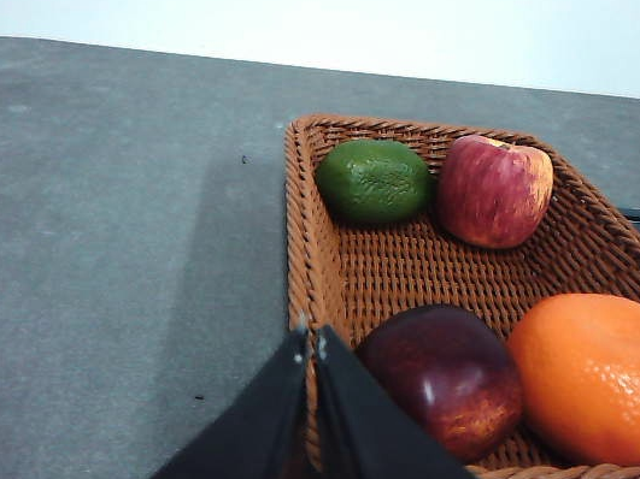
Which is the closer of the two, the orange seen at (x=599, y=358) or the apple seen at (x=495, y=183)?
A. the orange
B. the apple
A

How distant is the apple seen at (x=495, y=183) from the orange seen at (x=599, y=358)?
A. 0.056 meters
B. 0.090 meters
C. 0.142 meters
C

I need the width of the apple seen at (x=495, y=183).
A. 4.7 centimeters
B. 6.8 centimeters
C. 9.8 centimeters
B

